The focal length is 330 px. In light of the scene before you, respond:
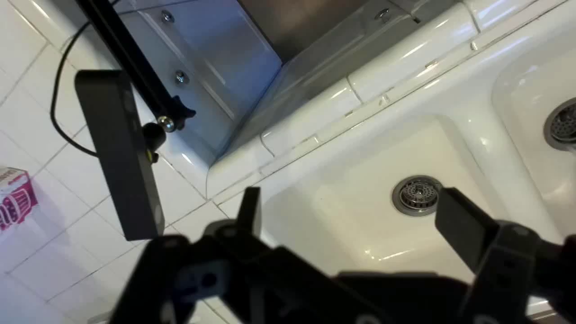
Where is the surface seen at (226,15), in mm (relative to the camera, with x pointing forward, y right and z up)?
(887, -169, 395)

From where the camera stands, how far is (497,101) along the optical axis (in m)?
0.624

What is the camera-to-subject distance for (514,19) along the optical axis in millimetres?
379

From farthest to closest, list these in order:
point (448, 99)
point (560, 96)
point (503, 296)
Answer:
point (560, 96) → point (448, 99) → point (503, 296)

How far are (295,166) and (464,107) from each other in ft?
0.833

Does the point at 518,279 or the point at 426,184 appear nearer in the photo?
the point at 518,279

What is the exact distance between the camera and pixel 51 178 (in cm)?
60.6

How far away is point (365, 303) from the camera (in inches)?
2.92

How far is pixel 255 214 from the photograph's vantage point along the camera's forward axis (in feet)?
0.430

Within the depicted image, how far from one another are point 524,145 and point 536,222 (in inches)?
7.75

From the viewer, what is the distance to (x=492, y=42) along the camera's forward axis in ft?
1.283

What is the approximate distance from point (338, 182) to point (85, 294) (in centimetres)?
65.0

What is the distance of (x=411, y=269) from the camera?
78.7 centimetres

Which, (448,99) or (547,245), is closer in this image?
(547,245)

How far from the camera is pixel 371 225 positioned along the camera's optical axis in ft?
2.648

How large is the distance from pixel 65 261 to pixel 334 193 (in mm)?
619

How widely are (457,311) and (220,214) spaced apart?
532mm

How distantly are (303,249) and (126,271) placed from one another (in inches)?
15.14

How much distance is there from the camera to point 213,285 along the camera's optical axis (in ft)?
0.376

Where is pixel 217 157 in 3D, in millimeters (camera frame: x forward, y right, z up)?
(579, -126, 10)

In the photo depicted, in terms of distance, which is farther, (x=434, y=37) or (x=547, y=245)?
(x=434, y=37)

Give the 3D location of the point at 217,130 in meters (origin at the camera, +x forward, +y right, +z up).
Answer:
(0.615, -0.133, 0.060)

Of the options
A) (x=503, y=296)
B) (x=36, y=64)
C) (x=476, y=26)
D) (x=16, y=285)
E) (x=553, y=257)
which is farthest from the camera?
(x=16, y=285)
